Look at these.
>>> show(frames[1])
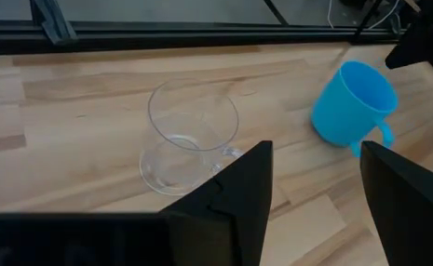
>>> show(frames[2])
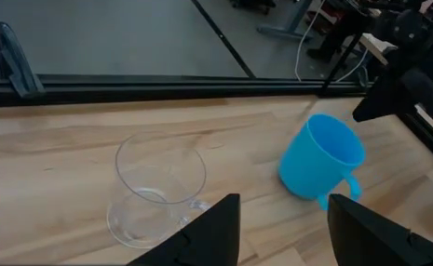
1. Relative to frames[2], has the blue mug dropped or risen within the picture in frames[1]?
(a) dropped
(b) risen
b
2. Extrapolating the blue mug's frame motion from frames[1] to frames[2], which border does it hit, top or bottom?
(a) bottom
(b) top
a
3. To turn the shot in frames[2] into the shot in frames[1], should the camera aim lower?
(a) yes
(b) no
a
